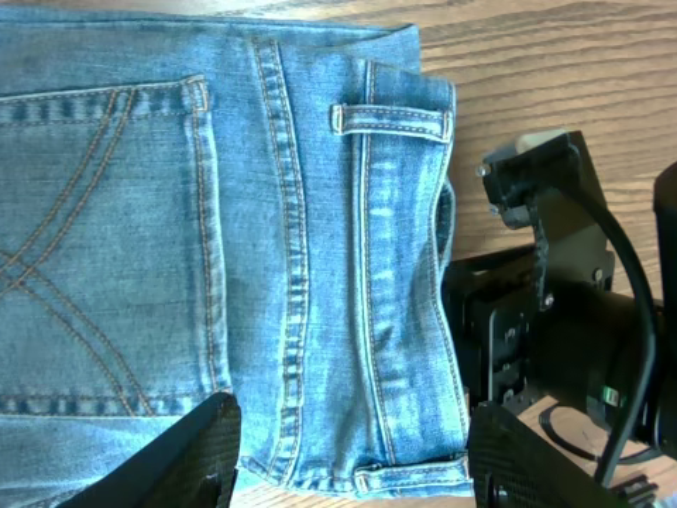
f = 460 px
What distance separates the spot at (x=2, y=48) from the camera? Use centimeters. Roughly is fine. about 19 cm
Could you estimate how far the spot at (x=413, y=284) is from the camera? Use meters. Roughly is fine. about 0.20 m
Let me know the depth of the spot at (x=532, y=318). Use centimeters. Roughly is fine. about 21 cm
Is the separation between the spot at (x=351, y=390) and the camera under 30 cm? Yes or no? yes
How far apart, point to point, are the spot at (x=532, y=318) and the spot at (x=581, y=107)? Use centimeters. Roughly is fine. about 19 cm
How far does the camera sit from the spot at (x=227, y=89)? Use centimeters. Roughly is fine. about 20 cm
